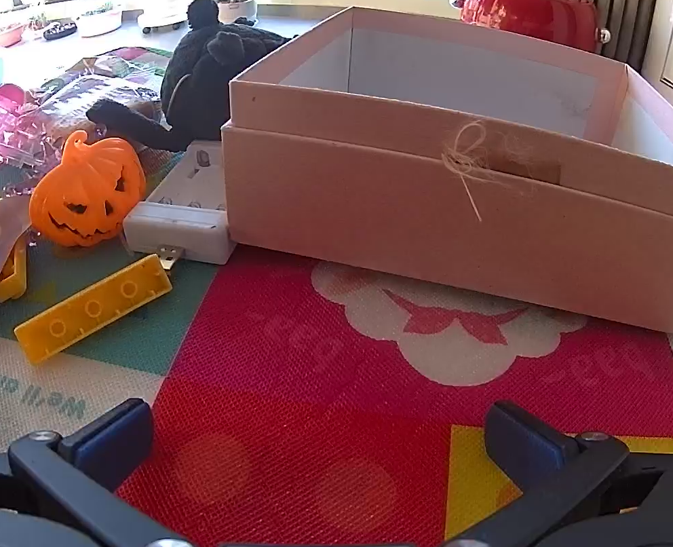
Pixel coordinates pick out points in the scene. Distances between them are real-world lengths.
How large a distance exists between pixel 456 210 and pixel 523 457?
0.291 ft

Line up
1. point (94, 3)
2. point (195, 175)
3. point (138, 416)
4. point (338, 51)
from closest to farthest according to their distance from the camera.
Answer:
1. point (138, 416)
2. point (195, 175)
3. point (338, 51)
4. point (94, 3)

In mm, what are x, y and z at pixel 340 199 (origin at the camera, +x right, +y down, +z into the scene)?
(2, -26, 178)

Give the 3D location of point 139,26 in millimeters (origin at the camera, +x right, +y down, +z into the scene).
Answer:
(-1094, -1399, 2450)

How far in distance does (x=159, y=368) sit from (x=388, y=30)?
26.2 cm

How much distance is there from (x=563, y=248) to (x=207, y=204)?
14.9 centimetres

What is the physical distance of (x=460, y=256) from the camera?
181 millimetres

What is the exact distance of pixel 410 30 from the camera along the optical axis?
0.31 m

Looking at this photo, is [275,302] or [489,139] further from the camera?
[275,302]

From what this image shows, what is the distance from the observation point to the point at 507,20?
0.75 metres

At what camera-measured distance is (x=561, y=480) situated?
7.3 centimetres

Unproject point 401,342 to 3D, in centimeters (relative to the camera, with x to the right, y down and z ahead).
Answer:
(2.3, 2.4, 17.8)

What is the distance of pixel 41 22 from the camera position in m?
2.65

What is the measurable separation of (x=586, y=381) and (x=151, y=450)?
0.15 meters

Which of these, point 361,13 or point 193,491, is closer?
point 193,491

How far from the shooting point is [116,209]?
205 mm

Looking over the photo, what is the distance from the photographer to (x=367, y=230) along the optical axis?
184mm

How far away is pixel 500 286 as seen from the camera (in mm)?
184

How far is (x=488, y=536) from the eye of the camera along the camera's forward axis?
6.0cm

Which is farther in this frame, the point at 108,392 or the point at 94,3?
the point at 94,3

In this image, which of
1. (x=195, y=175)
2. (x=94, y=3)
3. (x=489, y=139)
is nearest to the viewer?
(x=489, y=139)

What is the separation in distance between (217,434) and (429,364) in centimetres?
7.5

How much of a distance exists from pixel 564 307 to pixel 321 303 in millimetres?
94
